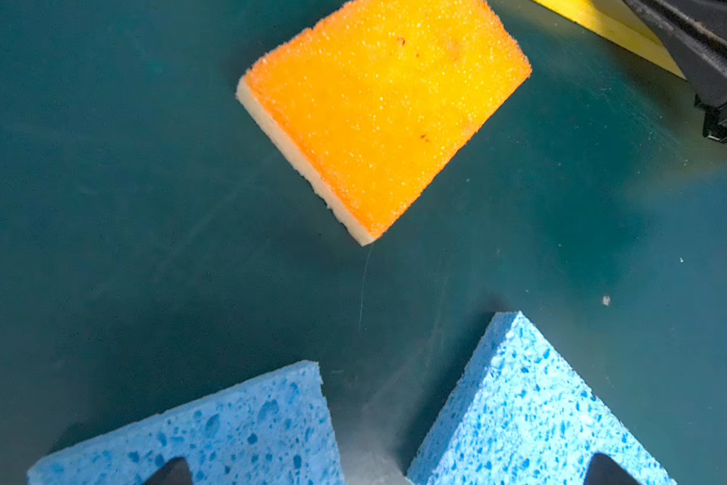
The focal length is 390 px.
Suppose someone nudged the blue sponge at (521, 428) closer to the gripper. In the camera's view, would it shift left or right?
Answer:
Left
In a coordinate system for this image where y increases upward, would the small orange sponge at (369, 98) get a lower y value than the blue sponge at (521, 428)?
Answer:
No
Which is horizontally closer to the right edge of the image, the small orange sponge at (369, 98) or the blue sponge at (521, 428)?
Answer:
The blue sponge
If pixel rows were numbered from the bottom of the photo upward, which of the small orange sponge at (369, 98) or the blue sponge at (521, 428) would sit on a higher-numbered row?
Answer:
The small orange sponge
